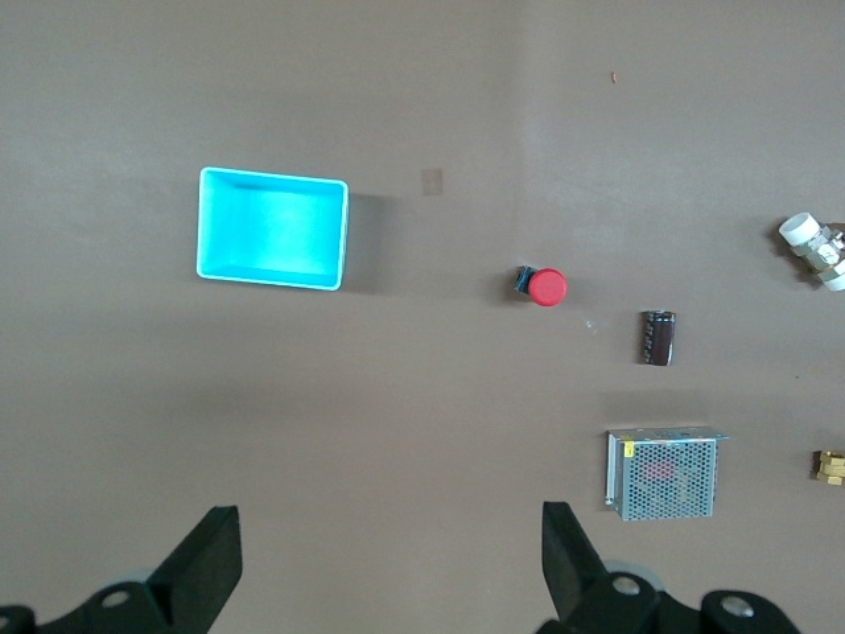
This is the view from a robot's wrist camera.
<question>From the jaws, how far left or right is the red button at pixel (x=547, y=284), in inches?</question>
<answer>5.2 in to the right</answer>
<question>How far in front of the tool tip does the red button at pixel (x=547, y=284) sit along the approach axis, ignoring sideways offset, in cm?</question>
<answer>35.9 cm</answer>
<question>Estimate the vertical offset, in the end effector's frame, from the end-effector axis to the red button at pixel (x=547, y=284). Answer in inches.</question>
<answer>2.7 in up</answer>
